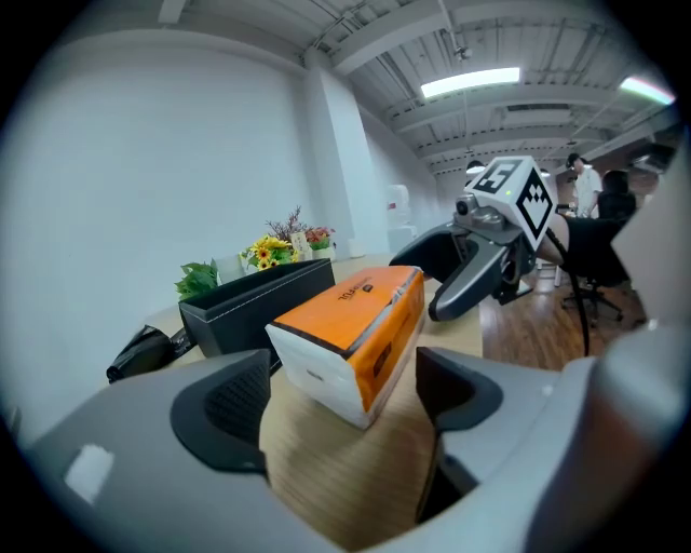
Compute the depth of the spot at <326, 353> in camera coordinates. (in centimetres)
8.9 centimetres

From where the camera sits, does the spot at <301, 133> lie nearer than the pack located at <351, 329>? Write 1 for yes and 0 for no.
0

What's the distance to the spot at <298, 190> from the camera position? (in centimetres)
118.3 centimetres

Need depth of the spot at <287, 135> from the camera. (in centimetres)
104.9 centimetres

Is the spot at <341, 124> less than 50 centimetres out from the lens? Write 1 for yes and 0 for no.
0

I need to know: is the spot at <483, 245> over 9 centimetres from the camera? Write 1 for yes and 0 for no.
1

